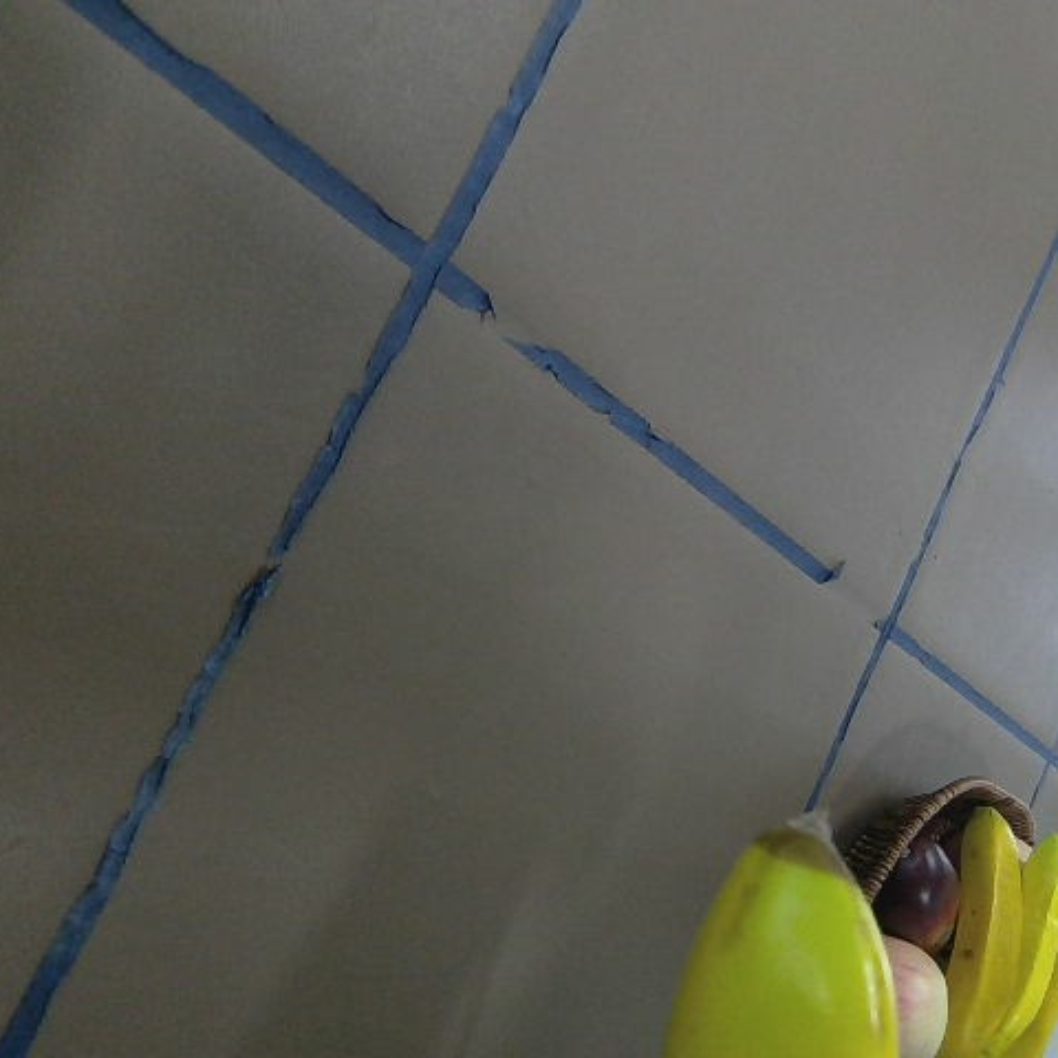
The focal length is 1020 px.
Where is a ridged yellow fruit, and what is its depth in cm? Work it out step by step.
Location: (984, 968)
Edges: (958, 932), (1019, 939)
Size in pixels = √((1019 − 958)² + (939 − 932)²) = 61 px
Real size ≈ 4.0 cm
Distance = focal length × real size / size in pixels = 1020 × 4.0 / 61 = 66.9 cm
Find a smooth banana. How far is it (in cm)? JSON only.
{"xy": [1048, 876], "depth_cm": 69.0}
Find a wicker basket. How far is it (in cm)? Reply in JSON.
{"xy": [871, 865], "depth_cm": 61.8}
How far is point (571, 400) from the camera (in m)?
0.387
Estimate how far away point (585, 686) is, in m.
0.434
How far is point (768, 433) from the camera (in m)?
0.486
